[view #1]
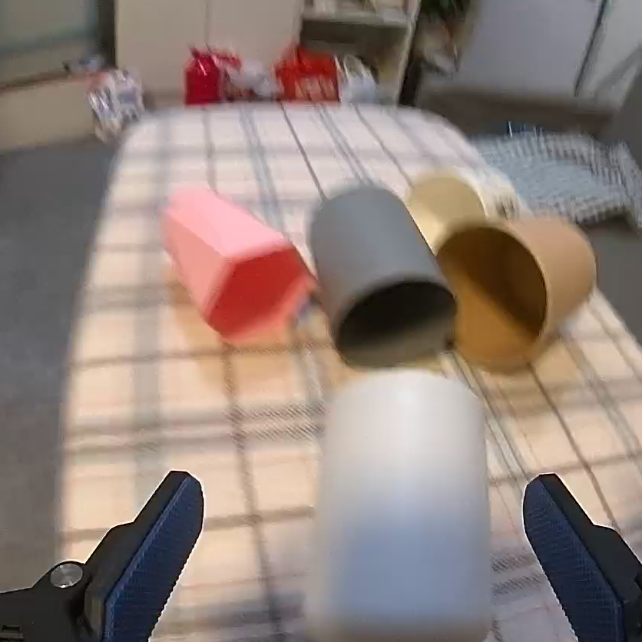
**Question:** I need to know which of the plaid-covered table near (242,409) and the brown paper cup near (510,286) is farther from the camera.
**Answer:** the brown paper cup

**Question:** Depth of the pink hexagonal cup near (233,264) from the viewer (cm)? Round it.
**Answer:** 22 centimetres

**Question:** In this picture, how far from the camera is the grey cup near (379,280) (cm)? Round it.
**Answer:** 23 centimetres

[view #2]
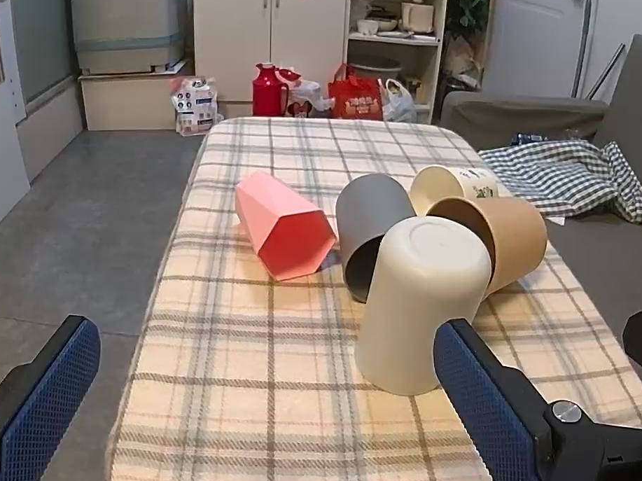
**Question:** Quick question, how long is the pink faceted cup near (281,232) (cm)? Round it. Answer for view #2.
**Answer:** 11 centimetres

